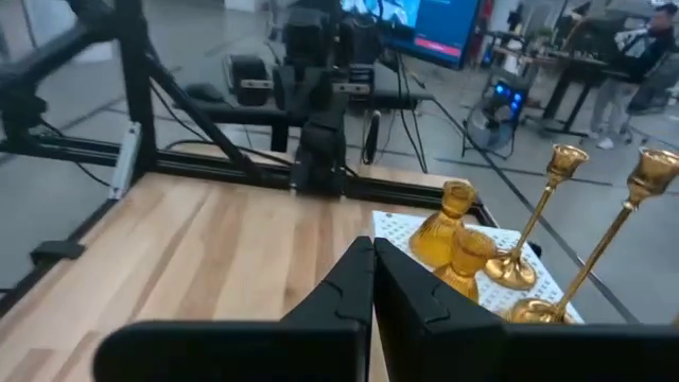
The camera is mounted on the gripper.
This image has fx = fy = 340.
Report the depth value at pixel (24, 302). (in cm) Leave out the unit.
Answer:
41.6
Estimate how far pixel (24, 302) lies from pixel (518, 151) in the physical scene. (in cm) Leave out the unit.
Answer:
406.4
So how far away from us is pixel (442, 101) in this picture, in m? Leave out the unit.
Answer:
4.411
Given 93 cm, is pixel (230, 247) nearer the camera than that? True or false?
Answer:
true
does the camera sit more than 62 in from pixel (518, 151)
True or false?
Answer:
true
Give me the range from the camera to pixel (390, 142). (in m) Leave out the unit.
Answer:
3.236
